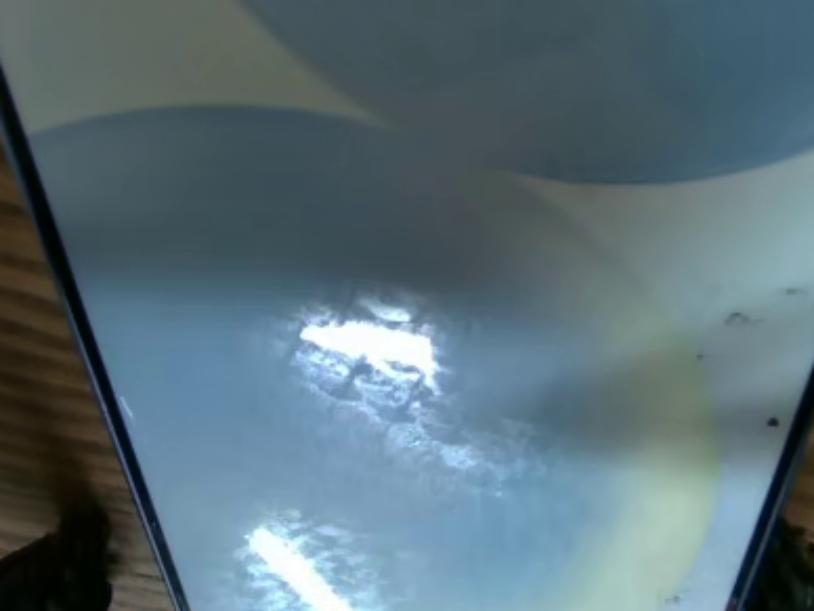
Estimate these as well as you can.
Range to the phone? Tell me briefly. Estimated at 6.0 centimeters.
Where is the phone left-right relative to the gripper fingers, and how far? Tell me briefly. 0.3 centimeters to the right or so.
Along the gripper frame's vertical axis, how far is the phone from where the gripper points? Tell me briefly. Just 5.6 centimeters up.
